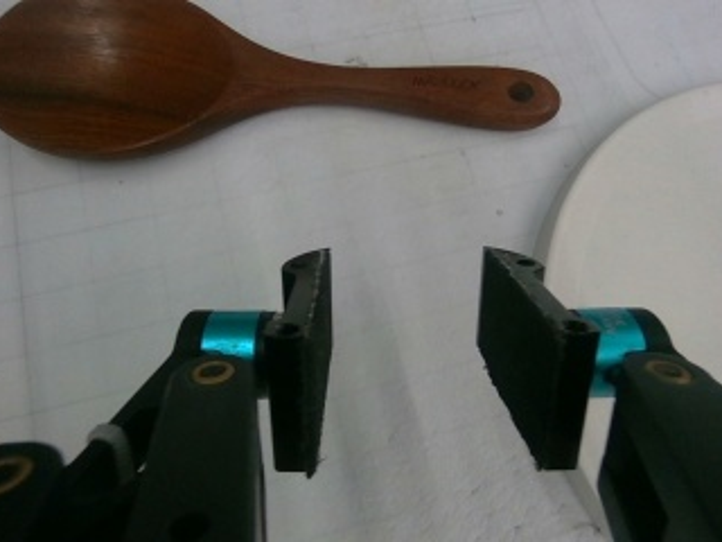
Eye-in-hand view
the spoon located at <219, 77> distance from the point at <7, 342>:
4.5 inches.
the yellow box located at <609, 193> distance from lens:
Not in view.
